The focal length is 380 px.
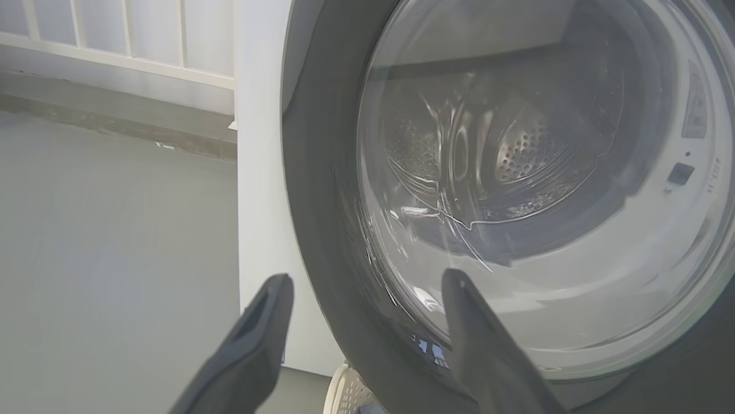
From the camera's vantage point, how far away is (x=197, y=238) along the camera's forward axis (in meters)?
0.86

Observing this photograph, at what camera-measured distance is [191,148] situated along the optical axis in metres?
1.11

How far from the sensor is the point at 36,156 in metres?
1.02

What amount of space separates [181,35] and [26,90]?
529 mm

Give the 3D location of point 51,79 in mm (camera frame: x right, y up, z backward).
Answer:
(-1014, 411, -1230)

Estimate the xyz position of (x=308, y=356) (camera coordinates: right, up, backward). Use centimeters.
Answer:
(-9.0, -22.9, -58.9)

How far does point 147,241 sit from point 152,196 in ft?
0.60

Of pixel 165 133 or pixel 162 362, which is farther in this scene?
pixel 165 133

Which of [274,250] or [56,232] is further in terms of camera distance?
[56,232]

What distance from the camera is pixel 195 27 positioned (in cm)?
106.3

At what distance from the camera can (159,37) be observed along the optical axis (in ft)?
3.57

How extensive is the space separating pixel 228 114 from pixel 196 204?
15.52 inches

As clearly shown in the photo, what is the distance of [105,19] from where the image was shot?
107.7 cm

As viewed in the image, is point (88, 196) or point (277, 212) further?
point (88, 196)

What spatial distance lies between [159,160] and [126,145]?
0.14 meters

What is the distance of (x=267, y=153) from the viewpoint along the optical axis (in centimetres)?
43.5

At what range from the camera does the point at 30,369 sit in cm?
54.9
